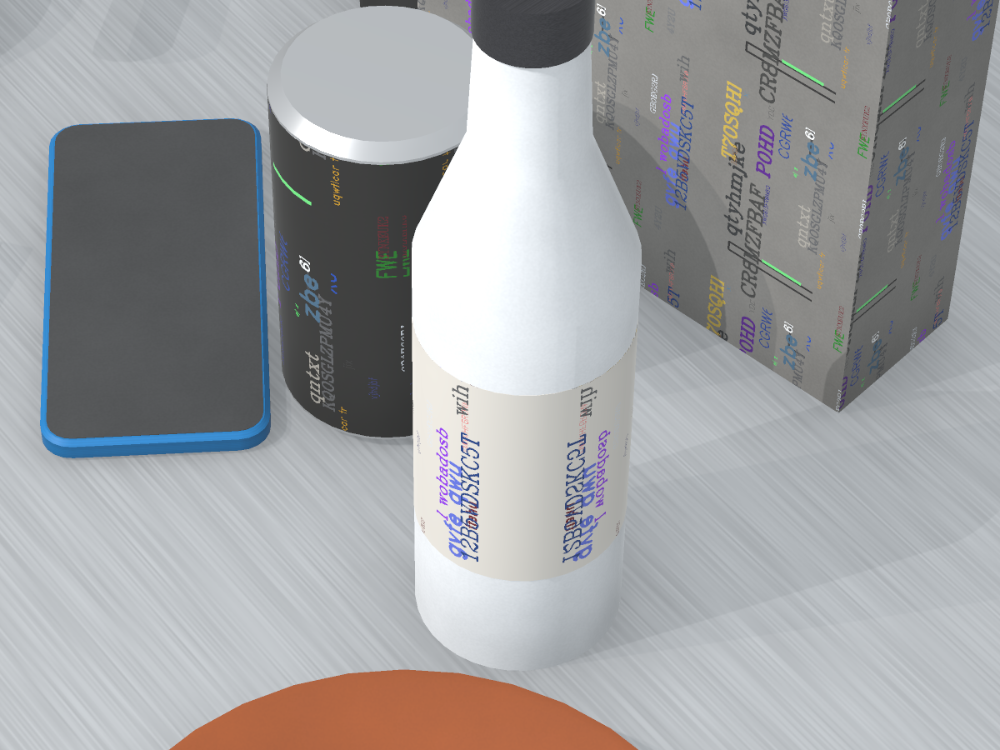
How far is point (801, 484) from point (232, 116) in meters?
0.242

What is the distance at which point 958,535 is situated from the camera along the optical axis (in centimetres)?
95.6

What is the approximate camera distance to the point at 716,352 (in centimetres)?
100.6

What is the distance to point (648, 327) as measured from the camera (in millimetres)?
1013

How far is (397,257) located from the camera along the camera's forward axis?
919mm

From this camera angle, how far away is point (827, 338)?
3.188ft

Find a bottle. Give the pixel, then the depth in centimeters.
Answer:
[523, 355], 82.5 centimeters

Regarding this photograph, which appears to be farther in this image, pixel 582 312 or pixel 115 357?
pixel 115 357

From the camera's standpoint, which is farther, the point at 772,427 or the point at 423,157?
the point at 772,427

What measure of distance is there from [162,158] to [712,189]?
0.192 m

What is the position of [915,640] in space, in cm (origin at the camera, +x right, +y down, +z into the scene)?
(12.0, 7.6, 92.9)

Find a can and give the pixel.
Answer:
[358, 202]

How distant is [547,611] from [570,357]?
0.332 ft

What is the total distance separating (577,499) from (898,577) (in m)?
0.123

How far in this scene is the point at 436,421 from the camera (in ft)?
2.819

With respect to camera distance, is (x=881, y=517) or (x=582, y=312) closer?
(x=582, y=312)

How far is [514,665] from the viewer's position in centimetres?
91.8

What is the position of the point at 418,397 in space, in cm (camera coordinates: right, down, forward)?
(-2.2, 0.6, 86.5)

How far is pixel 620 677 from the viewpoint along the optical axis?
36.14 inches
